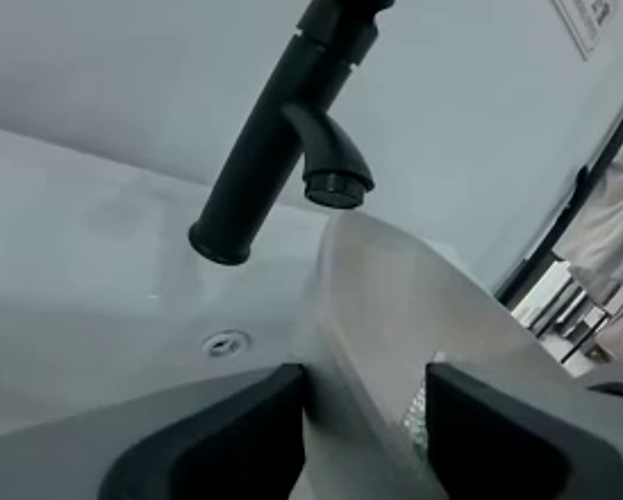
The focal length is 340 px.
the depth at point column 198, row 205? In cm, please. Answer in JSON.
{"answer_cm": 26}
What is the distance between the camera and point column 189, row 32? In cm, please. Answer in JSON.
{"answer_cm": 22}
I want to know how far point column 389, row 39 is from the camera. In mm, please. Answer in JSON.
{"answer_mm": 277}
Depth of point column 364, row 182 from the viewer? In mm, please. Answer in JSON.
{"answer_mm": 134}
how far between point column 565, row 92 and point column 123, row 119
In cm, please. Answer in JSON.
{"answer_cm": 56}
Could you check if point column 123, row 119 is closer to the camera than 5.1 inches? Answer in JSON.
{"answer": false}
